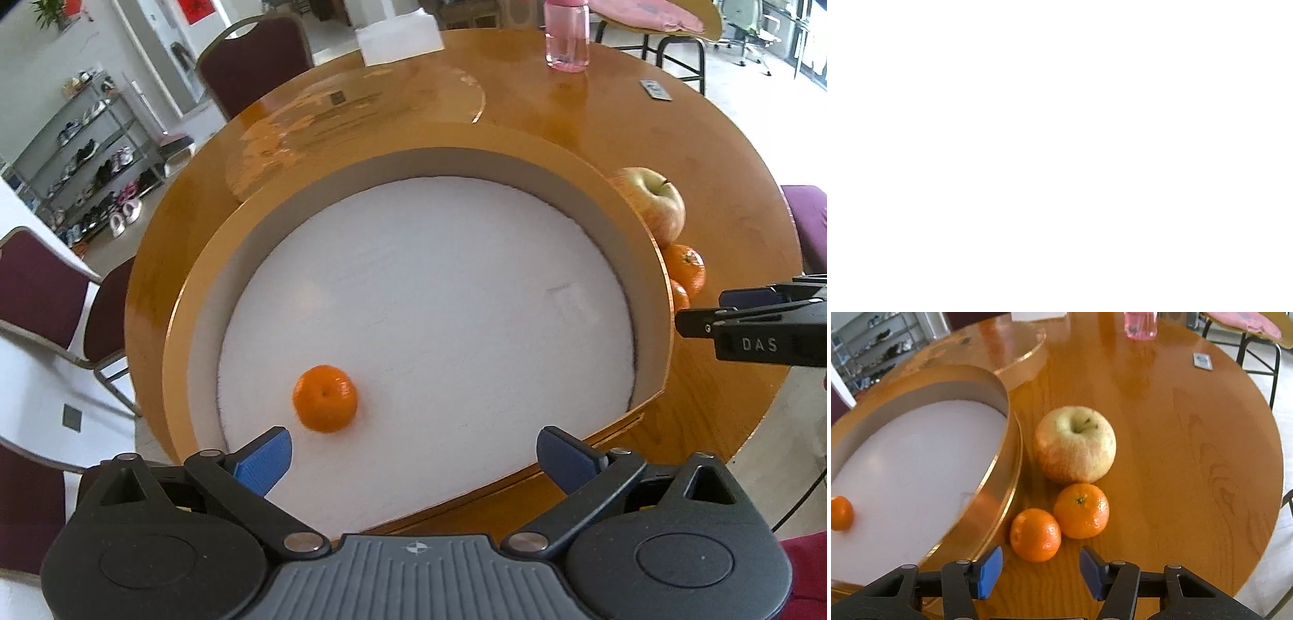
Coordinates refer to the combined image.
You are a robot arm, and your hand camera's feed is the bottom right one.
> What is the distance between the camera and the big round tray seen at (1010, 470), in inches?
about 8.1 in
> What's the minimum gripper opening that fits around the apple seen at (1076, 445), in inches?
about 2.9 in
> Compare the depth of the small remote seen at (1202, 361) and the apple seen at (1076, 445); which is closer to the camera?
the apple
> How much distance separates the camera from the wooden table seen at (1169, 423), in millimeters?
about 287 mm
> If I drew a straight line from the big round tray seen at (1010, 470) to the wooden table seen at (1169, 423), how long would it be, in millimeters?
about 221 mm
